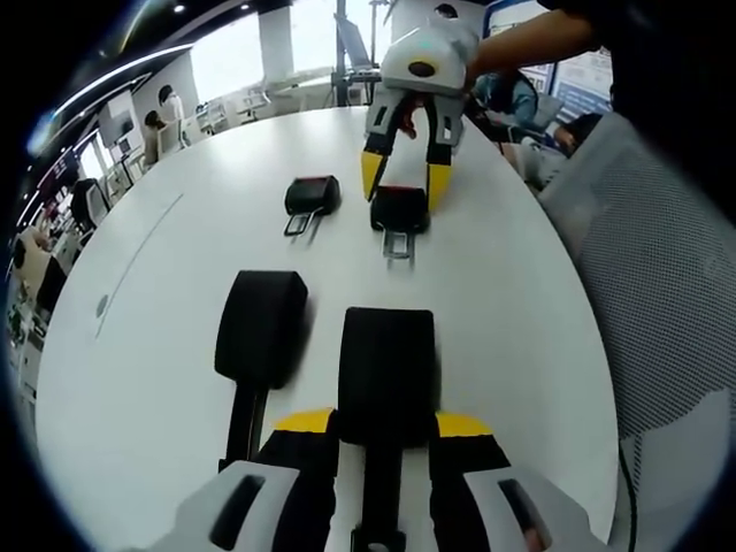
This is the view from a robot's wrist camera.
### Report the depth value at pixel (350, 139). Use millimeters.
360 millimeters.

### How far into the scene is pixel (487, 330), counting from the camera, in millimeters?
160 millimeters.

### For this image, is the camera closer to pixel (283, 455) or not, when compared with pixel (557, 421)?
Yes.

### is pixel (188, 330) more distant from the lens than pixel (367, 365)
Yes.

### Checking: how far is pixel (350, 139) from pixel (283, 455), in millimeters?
440 millimeters.

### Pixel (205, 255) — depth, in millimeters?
209 millimeters.

